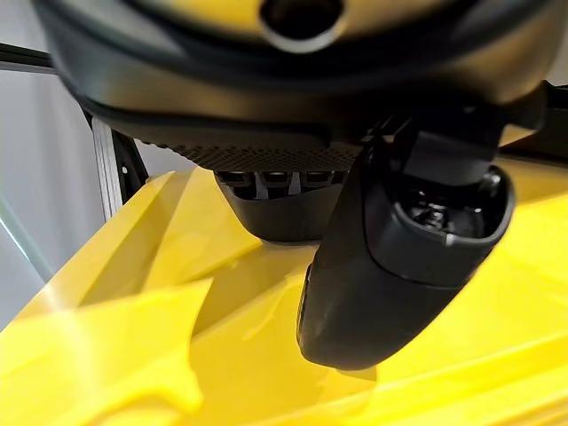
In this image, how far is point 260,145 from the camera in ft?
0.228

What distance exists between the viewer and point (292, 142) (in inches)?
2.59

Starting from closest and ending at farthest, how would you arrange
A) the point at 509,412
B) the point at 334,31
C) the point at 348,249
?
1. the point at 334,31
2. the point at 348,249
3. the point at 509,412

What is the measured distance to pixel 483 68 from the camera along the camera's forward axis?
1.84 inches

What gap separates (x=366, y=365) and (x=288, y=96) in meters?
0.080

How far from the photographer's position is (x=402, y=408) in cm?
10.0

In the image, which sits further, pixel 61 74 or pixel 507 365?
pixel 507 365

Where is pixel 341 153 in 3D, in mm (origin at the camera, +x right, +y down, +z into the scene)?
(12, -19, 72)

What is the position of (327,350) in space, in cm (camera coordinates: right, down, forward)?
(1.0, 3.9, 8.4)

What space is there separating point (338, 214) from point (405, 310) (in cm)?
2.7

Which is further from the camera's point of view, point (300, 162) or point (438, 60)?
point (300, 162)

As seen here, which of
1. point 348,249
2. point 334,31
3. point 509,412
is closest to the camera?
point 334,31

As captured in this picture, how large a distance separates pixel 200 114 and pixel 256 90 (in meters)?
0.015

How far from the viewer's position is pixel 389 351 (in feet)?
0.252

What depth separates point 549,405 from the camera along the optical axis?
96mm

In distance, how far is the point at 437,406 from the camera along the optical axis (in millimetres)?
99

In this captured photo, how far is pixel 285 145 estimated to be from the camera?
0.068 m

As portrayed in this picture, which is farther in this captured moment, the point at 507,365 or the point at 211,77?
the point at 507,365

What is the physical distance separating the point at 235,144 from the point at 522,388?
0.133m

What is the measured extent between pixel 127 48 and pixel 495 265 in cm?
17.4

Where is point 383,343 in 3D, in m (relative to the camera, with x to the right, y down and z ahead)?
(0.023, 0.032, 0.073)

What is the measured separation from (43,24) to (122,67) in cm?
1.7

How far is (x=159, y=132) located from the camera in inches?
2.53
